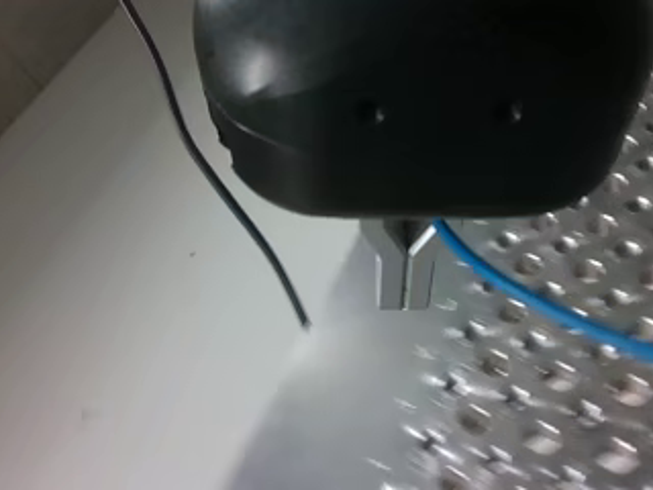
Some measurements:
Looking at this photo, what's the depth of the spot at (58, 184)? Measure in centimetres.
176.3cm.

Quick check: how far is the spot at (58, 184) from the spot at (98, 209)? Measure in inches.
9.8in.

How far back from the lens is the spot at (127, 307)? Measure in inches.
50.6in.

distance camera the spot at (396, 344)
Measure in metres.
0.211m.

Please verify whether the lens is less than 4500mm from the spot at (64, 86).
Yes.

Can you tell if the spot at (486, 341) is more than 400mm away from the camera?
No.

